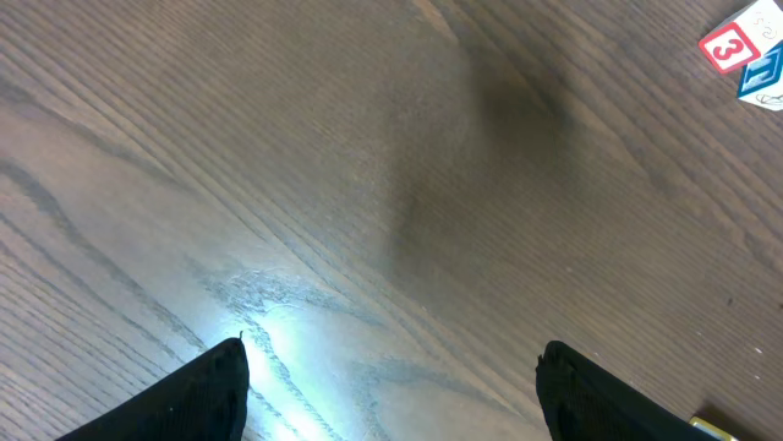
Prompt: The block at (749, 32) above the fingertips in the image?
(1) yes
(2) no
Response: 1

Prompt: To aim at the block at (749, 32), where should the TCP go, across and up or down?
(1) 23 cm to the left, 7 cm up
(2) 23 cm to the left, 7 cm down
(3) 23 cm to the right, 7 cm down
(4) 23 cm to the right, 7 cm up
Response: 4

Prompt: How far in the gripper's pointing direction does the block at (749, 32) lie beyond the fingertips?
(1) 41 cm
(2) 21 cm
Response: 2

